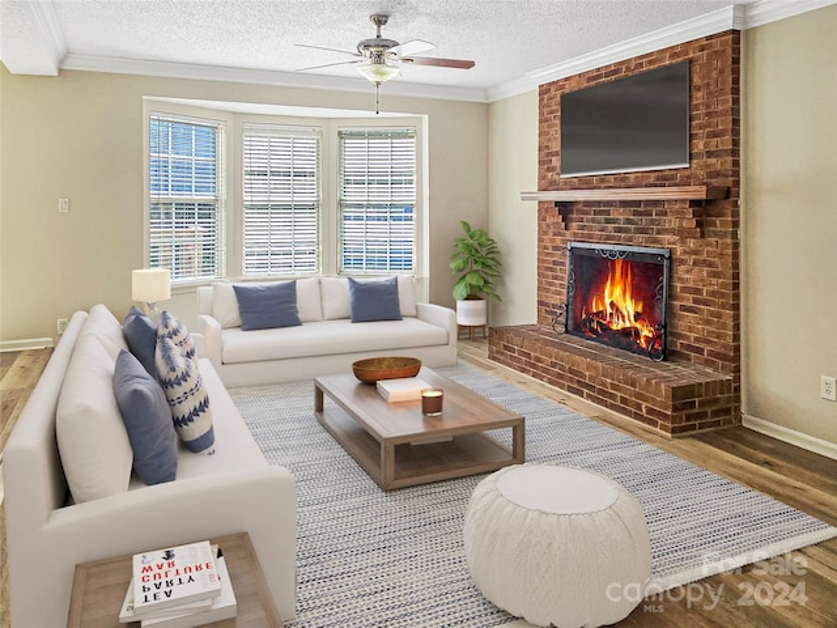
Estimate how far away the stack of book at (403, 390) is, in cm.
378.1
